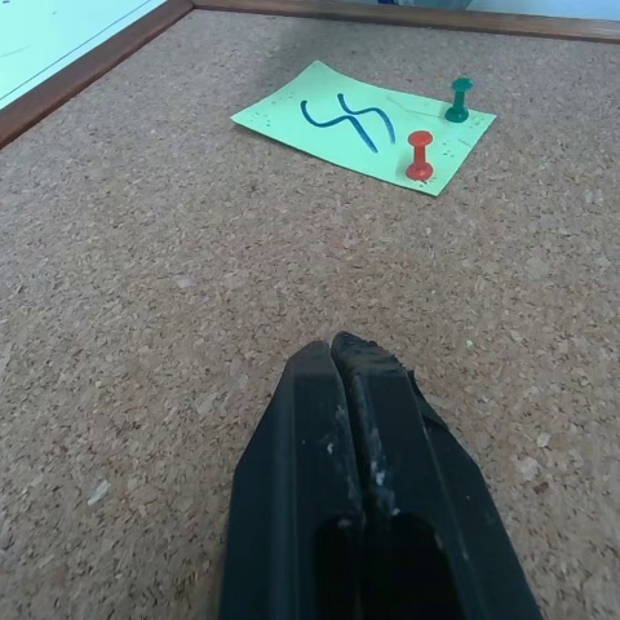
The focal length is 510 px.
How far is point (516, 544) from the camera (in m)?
0.082
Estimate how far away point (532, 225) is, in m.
0.132
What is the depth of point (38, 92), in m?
0.199
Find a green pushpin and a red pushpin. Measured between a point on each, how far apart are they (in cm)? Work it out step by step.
Green pushpin: pixel (459, 98), depth ≈ 16.6 cm
Red pushpin: pixel (421, 156), depth ≈ 14.5 cm
Gap across the image ≈ 3.2 cm
Depth gap = 16.6 - 14.5 = 2.1 cm
Straight-line distance = √(gap across the image² + depth gap²) = √(3.2² + 2.1²) = 3.8 cm
